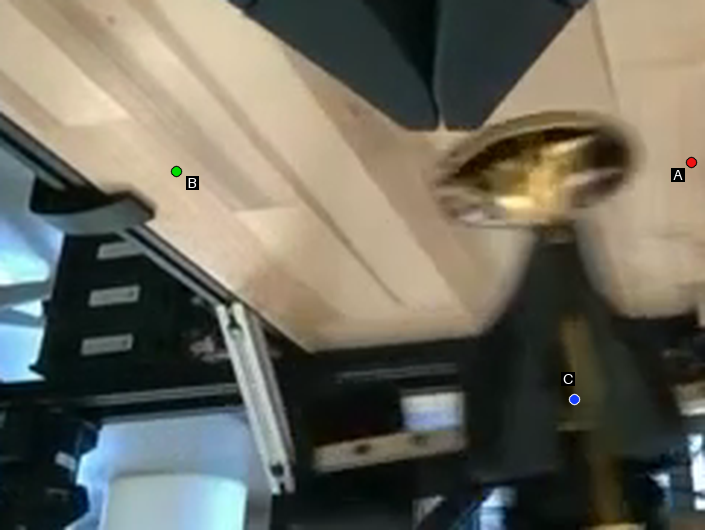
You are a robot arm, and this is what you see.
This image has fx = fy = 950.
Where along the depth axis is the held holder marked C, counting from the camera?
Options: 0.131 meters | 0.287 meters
0.287 meters
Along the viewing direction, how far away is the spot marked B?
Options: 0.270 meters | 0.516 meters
0.516 meters
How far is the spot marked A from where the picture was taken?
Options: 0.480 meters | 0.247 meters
0.480 meters
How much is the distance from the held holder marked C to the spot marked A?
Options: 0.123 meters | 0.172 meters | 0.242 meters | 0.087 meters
0.242 meters
